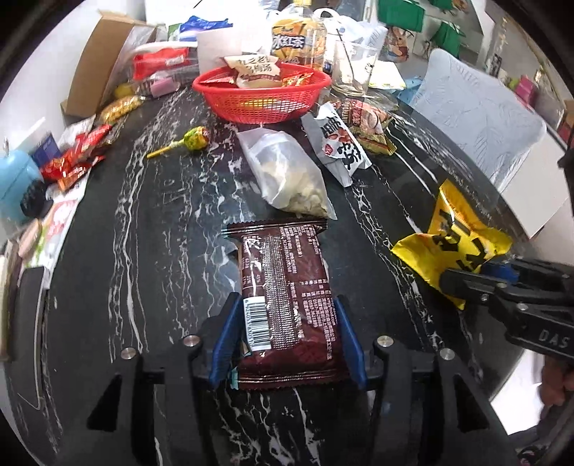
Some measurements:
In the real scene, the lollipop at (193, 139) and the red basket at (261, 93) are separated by 3.3 inches, point to point.
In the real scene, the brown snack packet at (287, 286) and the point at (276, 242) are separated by 1.0 inches, point to point.
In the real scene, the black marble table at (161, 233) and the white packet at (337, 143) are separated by 6.4 inches, point to point.
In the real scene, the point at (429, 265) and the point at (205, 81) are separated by 11.8 inches, point to point.
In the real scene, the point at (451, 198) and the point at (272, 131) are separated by 5.5 inches, point to point.
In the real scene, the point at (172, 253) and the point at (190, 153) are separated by 4.8 inches, point to point.
